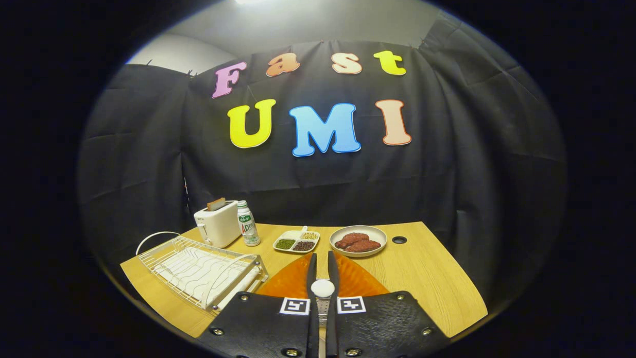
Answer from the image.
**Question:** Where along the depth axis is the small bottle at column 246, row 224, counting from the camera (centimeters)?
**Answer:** 54.6 centimeters

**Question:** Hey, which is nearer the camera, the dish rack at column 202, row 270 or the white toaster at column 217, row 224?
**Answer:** The dish rack

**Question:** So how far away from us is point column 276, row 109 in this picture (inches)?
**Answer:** 31.9 inches

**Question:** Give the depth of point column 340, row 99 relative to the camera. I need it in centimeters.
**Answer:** 79.2 centimeters

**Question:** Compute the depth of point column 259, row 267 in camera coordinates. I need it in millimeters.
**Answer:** 386 millimeters

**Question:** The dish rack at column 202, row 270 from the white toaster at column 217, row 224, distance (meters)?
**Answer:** 0.210 meters

